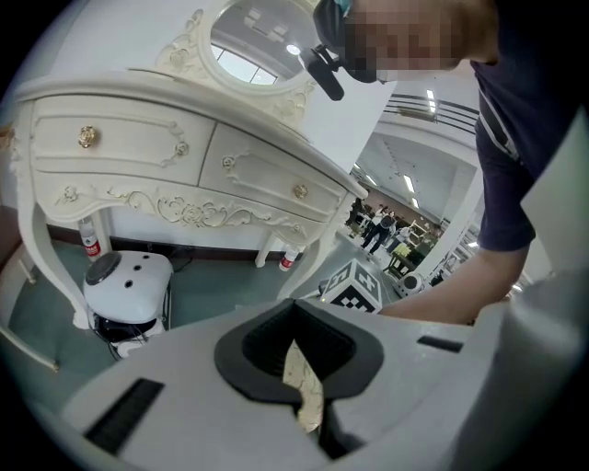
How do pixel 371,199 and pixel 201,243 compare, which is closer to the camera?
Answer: pixel 201,243
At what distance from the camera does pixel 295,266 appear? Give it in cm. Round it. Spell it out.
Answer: one hundred sixteen centimetres
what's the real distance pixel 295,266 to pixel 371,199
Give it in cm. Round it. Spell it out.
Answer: five hundred sixty-three centimetres
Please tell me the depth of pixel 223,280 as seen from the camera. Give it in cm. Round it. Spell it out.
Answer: seventy-two centimetres
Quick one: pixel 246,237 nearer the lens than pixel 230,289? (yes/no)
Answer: no
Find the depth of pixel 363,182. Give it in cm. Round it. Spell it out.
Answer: five hundred seventeen centimetres
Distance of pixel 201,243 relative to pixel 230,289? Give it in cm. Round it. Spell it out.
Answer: thirty-one centimetres
